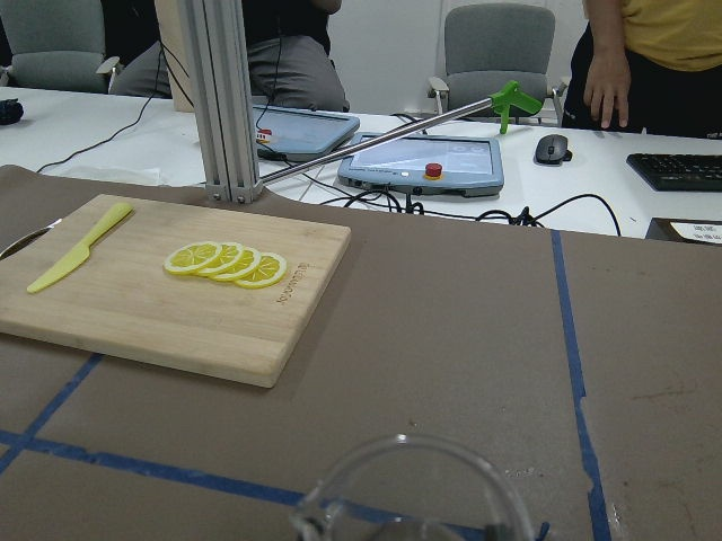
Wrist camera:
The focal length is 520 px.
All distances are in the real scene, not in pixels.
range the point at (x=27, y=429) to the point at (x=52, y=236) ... 265 mm
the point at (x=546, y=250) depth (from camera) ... 588 mm
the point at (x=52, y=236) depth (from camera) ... 573 mm
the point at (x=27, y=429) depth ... 381 mm
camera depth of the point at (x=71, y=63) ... 2367 mm
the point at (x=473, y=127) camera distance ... 1194 mm
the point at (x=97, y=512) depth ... 329 mm
